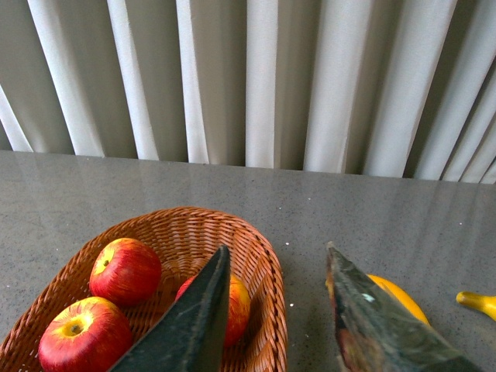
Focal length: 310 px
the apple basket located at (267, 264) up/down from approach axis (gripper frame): Down: 17.0 centimeters.
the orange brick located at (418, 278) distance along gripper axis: Orange brick not found.
